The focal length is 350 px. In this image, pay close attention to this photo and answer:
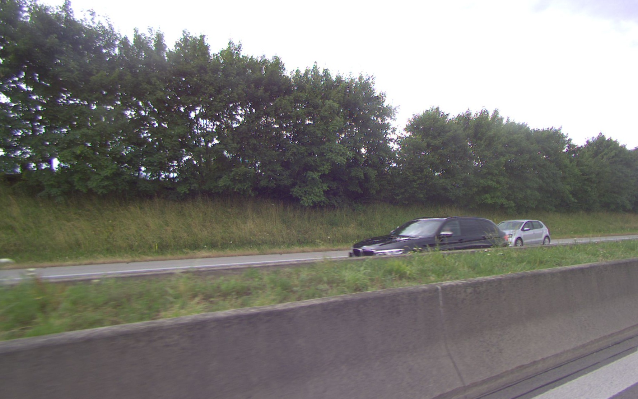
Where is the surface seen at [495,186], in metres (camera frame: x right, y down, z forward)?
(16.56, -1.18, 33.56)

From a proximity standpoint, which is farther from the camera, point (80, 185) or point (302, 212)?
point (302, 212)

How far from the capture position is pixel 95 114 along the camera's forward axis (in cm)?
2012

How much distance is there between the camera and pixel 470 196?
117 feet

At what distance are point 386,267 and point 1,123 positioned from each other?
19259 millimetres

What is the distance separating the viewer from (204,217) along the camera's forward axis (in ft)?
66.3

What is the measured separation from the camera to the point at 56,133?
1670 cm

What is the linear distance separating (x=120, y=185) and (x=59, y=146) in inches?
122

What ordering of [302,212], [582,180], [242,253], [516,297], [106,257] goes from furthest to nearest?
1. [582,180]
2. [302,212]
3. [242,253]
4. [106,257]
5. [516,297]

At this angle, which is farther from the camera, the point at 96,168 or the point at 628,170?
the point at 628,170

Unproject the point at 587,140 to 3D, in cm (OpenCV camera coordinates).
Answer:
(3875, -822, 5192)

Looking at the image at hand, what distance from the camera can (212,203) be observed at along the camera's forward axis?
22.0 m

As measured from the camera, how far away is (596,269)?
15.0 ft

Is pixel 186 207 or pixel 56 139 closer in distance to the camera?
pixel 56 139

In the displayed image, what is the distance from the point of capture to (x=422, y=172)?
2904cm

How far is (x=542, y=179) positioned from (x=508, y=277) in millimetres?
45079

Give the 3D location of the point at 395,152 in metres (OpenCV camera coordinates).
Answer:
(6.28, -3.72, 29.16)

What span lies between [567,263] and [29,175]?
21447 millimetres

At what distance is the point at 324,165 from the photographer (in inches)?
946

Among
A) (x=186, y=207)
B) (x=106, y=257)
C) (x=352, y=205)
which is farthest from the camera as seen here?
(x=352, y=205)

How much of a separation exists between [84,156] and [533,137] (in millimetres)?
43142

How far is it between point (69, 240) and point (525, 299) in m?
17.7

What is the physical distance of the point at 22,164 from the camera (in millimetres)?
19698
